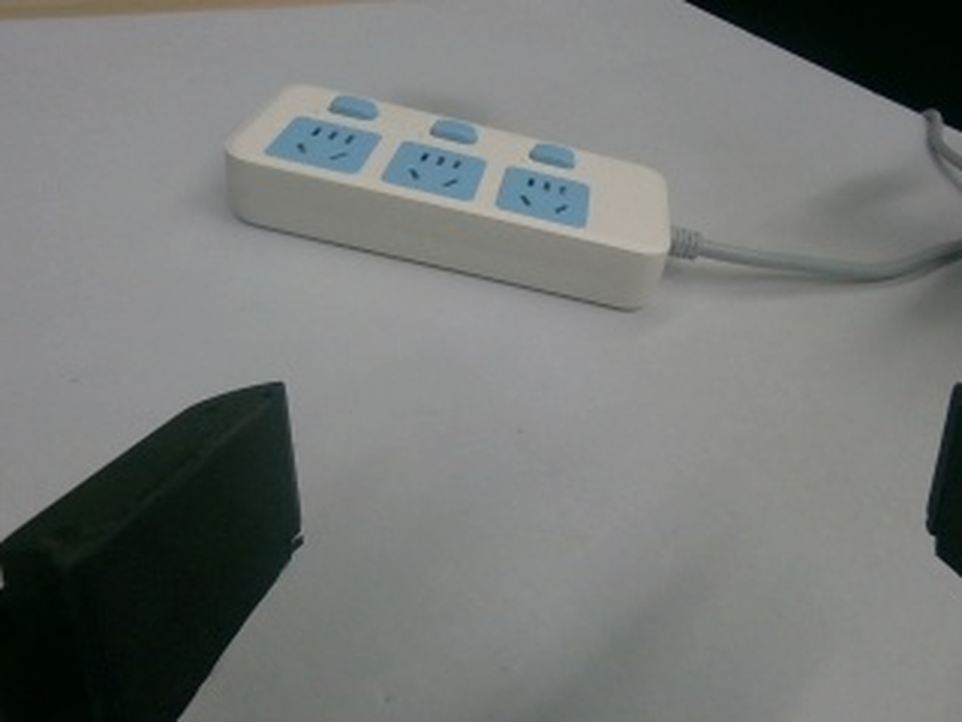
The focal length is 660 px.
Input: Okay, and how long is the power strip at 377,175? Roughly is fine.
Output: Approx. 166mm
Input: Checking: how far is the power strip at 377,175 from my camera right now? Roughly is fine.
Output: Approx. 238mm
